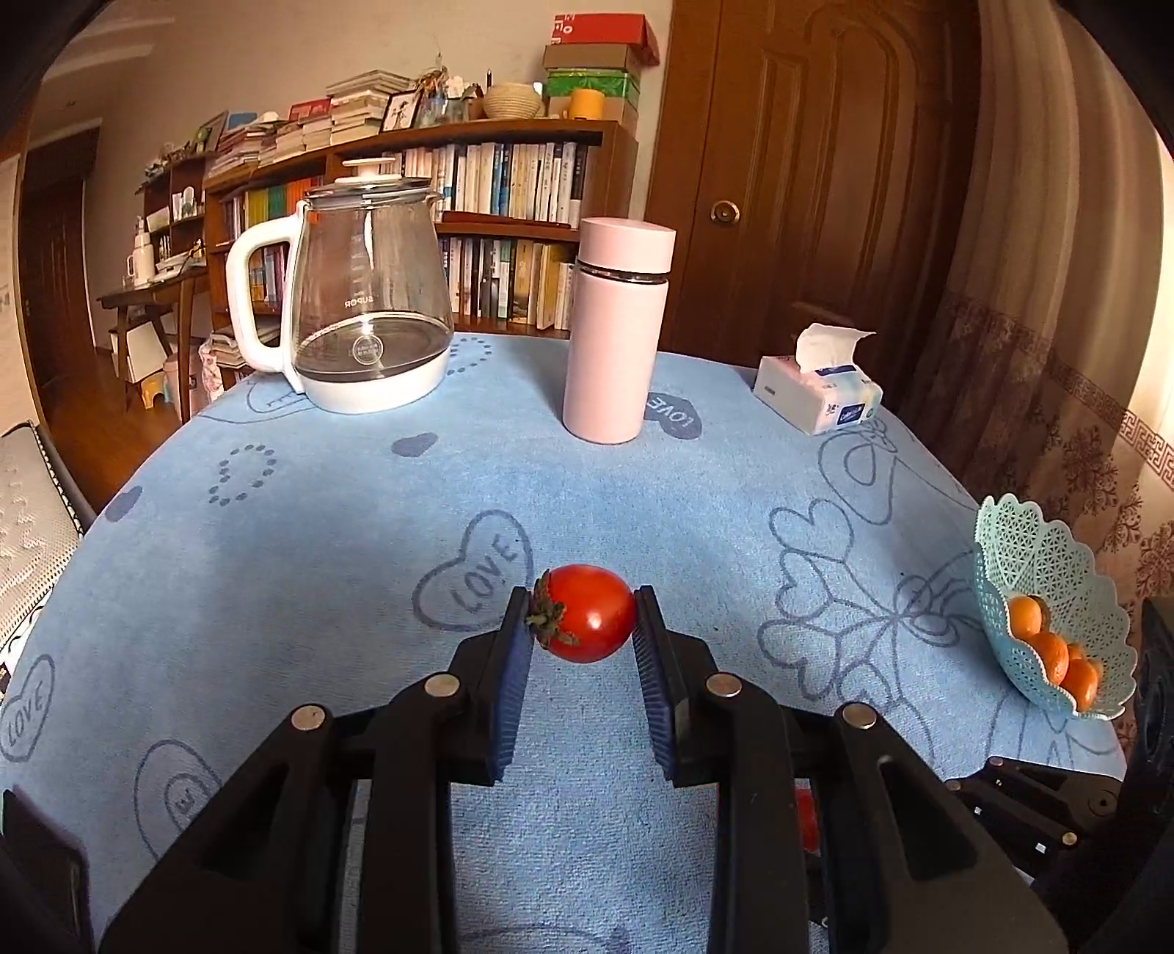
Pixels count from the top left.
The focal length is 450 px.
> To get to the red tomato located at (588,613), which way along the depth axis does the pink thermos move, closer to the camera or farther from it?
Closer.
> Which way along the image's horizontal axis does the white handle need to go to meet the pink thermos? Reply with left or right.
Right.
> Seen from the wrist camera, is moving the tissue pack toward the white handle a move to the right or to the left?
Left.
